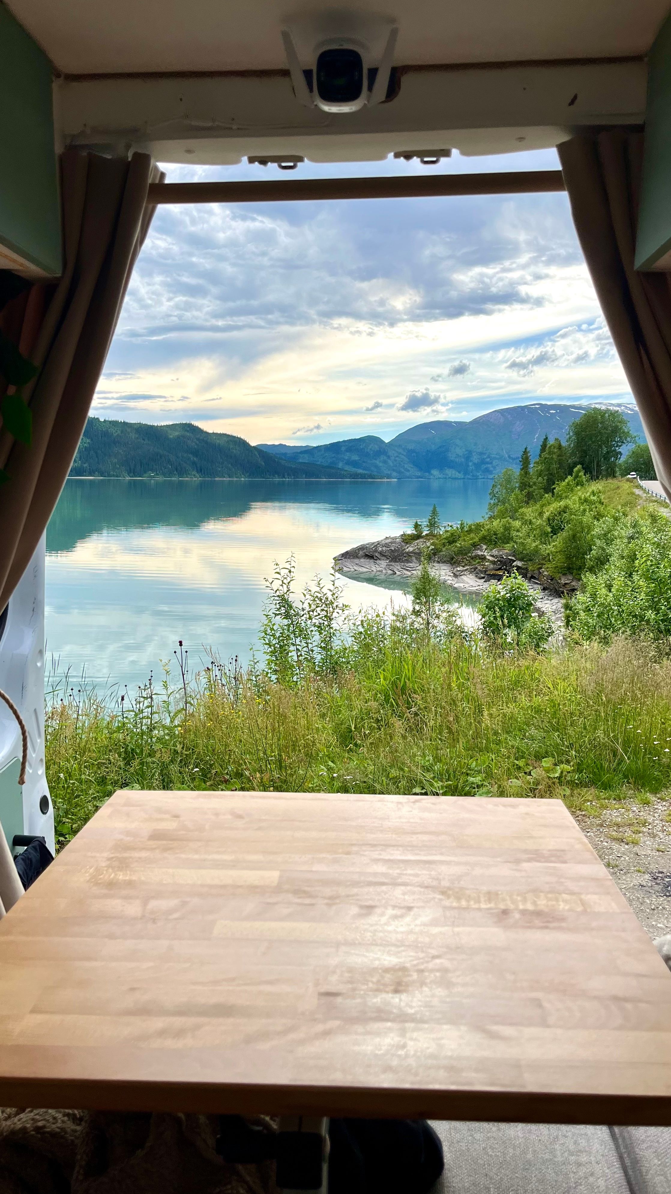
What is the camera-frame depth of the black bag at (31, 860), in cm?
189.8
